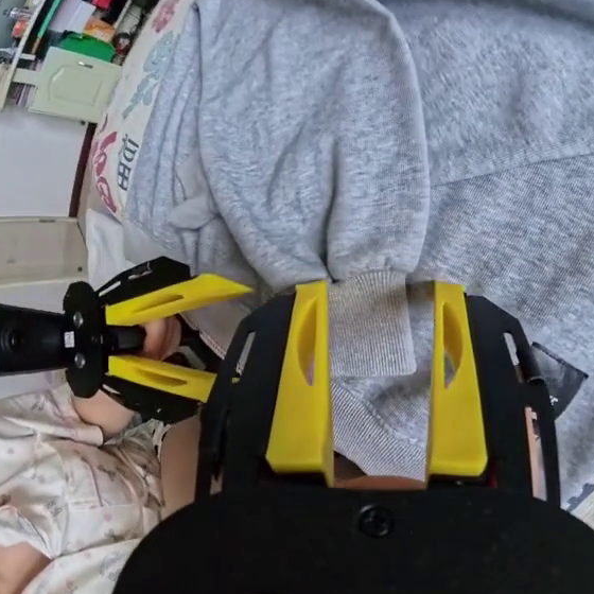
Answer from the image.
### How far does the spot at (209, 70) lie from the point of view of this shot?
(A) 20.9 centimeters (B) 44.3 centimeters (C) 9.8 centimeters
(B)

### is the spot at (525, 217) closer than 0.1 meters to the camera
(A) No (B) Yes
(A)

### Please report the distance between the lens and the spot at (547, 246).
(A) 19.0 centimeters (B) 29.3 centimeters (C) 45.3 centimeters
(A)

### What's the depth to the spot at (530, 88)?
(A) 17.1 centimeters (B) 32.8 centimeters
(A)

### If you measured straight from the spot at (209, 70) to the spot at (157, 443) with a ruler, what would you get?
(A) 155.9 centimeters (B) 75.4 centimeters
(B)

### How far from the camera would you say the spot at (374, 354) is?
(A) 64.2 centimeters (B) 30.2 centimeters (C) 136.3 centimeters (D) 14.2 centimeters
(B)

